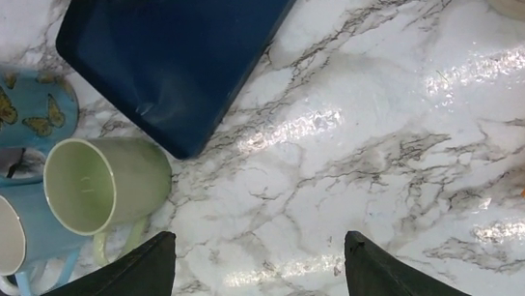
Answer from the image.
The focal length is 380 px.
Operator: Measured horizontally, which side edge of the photo is a longer distance from the butterfly mug near 15,106: right or left?
Robot: Right.
Operator: Pushing the butterfly mug near 15,106 leftward: does that bring it nearer the image centre?
Robot: No.
